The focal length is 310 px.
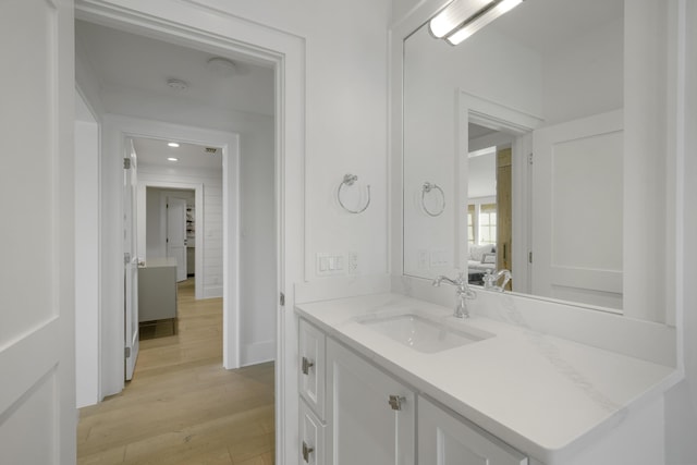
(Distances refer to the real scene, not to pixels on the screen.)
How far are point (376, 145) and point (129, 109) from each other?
1982 millimetres

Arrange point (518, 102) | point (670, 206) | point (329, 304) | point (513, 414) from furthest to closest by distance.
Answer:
1. point (329, 304)
2. point (518, 102)
3. point (670, 206)
4. point (513, 414)

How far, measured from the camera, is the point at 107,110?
2303 millimetres

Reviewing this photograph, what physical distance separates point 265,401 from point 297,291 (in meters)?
1.30

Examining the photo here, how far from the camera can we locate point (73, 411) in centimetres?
100

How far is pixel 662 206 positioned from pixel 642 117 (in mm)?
248

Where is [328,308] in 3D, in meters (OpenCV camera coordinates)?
(-0.09, 0.33, 1.37)

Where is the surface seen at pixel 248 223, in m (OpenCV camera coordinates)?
(-0.92, -0.08, 2.89)

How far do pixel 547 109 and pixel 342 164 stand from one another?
87cm

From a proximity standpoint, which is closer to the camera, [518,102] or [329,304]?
[518,102]

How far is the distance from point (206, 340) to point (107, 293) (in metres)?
1.45

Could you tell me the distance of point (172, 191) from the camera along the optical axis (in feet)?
24.6

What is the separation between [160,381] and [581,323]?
9.41 ft

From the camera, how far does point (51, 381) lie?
855 mm

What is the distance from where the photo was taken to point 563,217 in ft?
3.54

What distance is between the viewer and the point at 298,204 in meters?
1.46

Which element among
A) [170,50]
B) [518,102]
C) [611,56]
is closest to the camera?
[611,56]

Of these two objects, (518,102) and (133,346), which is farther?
(133,346)

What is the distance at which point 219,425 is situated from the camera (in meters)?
1.98

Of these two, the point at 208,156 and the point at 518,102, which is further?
the point at 208,156

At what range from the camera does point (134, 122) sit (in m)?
2.39

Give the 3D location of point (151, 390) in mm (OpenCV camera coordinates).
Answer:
(-1499, 1204, 2396)

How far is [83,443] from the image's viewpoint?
1.80m
